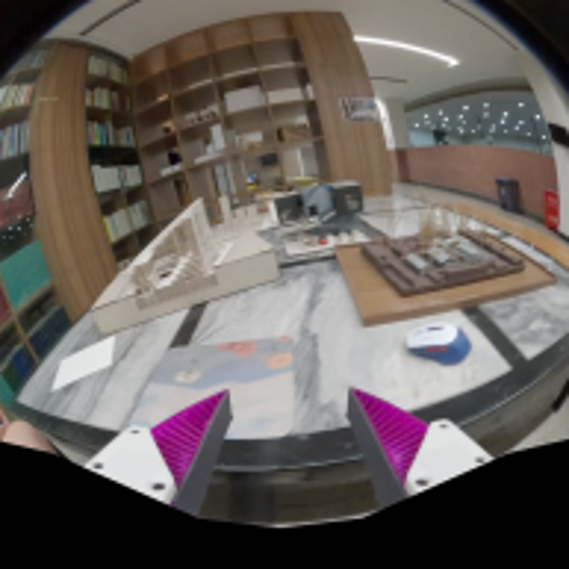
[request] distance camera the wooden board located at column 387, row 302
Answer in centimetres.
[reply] Roughly 47.5 centimetres.
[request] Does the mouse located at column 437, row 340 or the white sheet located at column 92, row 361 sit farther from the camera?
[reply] The white sheet, by depth.
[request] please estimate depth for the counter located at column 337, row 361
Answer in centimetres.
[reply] 37.3 centimetres from the camera.
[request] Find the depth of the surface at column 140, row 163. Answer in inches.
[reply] The depth is 99.9 inches.
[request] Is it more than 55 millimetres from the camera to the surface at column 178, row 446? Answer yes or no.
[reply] Yes
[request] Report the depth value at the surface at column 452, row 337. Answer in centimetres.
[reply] It's 30.6 centimetres away.
